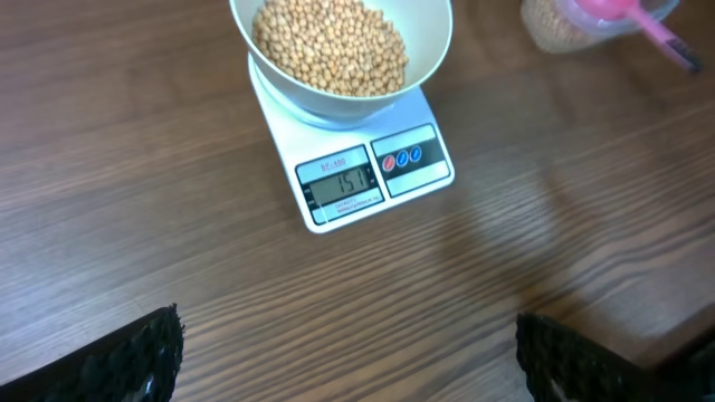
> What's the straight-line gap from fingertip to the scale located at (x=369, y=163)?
Looks like 24.3cm.
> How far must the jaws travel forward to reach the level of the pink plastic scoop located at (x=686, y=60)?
The pink plastic scoop located at (x=686, y=60): 30.0cm.
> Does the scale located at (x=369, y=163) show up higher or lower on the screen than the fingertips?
In the photo, the scale located at (x=369, y=163) appears higher than the fingertips.
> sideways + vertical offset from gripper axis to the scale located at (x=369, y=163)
The gripper should go 0.9cm right and 4.1cm down.
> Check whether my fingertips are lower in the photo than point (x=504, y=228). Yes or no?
Yes.
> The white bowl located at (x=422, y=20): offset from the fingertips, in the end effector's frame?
Shift 5.5cm right, 7.6cm up and 28.0cm forward.
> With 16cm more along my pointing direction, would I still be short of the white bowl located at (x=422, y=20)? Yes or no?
yes
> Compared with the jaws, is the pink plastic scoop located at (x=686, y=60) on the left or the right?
Right!
